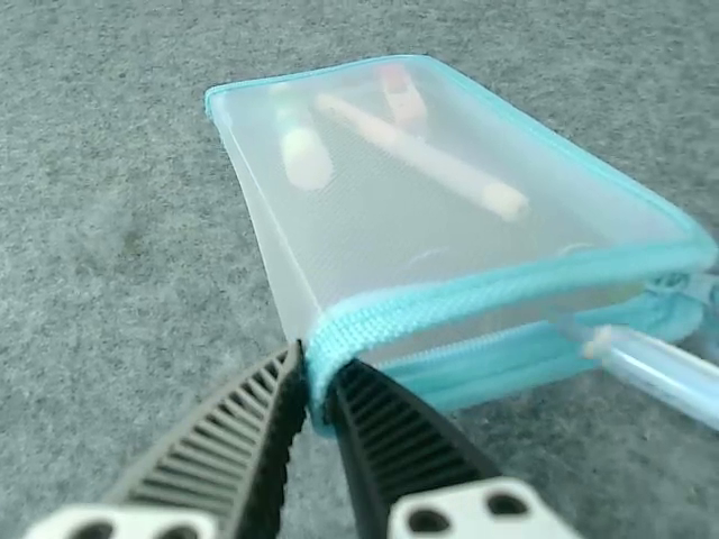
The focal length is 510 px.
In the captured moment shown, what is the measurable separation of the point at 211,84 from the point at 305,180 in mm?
119

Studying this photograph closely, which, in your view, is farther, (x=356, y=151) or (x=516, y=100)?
(x=516, y=100)

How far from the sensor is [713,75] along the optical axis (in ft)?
0.884

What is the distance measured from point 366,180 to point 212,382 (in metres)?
0.104

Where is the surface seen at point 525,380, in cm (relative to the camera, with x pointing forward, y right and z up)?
(15.1, 5.0, -3.3)

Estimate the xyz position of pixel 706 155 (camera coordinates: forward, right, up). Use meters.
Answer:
(0.244, 0.168, 0.055)

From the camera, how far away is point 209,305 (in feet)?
0.723

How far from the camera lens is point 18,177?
0.269 metres

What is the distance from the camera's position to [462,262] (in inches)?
7.35

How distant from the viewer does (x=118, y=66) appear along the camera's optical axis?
1.013 feet

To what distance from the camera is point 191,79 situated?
29.7cm

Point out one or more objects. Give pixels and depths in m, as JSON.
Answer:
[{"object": "short white-and-green stick", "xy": [298, 146], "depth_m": 0.231}]

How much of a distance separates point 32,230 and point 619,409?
0.273 metres

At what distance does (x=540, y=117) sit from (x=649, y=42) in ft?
0.288

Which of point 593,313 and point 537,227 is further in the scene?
point 537,227

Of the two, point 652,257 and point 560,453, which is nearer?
point 652,257

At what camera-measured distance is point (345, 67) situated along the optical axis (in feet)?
0.877

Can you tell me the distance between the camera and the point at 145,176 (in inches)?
10.30
